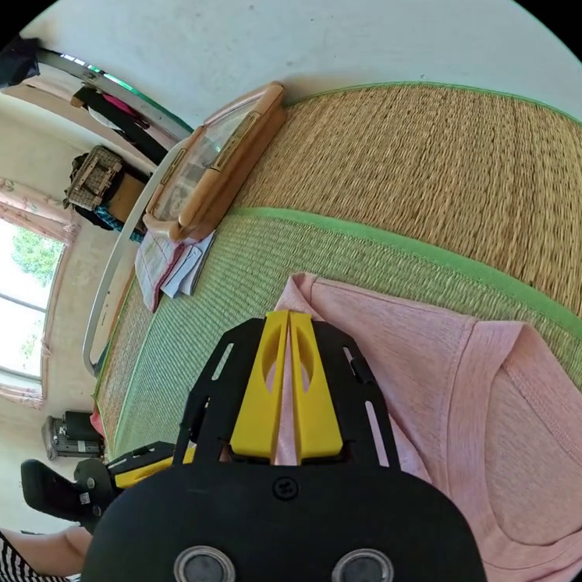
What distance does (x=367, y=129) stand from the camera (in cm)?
19.2

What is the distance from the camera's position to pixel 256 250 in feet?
0.74

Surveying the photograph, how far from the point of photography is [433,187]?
0.446 feet

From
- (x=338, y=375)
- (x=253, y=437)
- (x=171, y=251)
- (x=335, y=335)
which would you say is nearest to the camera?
(x=253, y=437)

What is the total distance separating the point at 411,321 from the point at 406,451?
0.07 m

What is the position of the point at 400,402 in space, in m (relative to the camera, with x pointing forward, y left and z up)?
(0.101, -0.061, -0.060)

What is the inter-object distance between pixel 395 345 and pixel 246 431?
9.3cm

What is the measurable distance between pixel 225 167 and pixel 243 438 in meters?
0.29

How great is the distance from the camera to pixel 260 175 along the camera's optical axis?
0.28 meters

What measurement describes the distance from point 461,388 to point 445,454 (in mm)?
37

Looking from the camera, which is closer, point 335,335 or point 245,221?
point 335,335

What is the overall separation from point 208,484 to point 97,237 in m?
2.40

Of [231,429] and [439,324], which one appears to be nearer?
[231,429]

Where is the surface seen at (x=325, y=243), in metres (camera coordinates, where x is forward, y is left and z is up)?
(0.175, -0.028, 0.038)

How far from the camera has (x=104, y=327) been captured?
5.949 ft

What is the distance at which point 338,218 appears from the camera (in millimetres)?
178

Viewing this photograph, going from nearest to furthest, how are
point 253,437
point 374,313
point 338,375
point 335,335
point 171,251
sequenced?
1. point 253,437
2. point 338,375
3. point 335,335
4. point 374,313
5. point 171,251

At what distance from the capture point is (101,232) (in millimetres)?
1552

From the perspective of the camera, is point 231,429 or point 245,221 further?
point 245,221

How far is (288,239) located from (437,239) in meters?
0.13

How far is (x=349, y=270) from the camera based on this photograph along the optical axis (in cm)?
15.4

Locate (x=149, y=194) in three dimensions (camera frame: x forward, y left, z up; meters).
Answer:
(0.457, 0.350, 0.251)

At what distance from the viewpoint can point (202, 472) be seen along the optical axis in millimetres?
40
